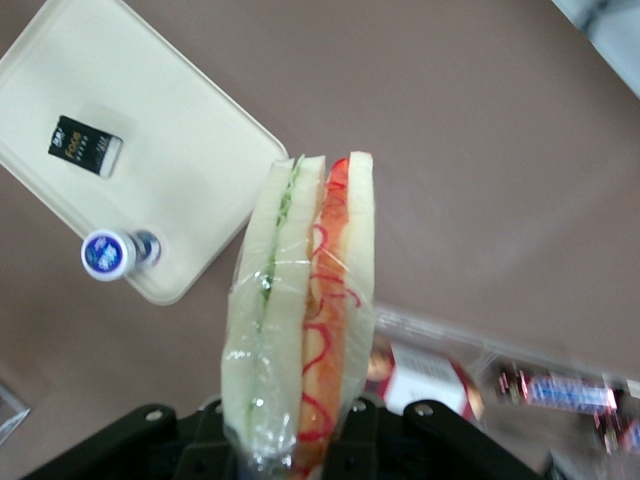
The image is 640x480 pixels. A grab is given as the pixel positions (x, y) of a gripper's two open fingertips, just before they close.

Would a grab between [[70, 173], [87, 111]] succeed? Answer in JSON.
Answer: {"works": true}

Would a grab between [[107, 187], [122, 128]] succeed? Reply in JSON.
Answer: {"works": true}

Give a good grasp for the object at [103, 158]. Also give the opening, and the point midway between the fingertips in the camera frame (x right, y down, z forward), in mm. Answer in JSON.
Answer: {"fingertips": [[87, 178], [95, 117]], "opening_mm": 79, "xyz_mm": [-302, -120, 494]}

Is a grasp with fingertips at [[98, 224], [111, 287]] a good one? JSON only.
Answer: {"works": true}

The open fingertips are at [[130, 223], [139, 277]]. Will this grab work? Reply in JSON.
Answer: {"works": true}

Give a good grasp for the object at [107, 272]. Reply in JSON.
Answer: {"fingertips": [[115, 220], [124, 285]]}

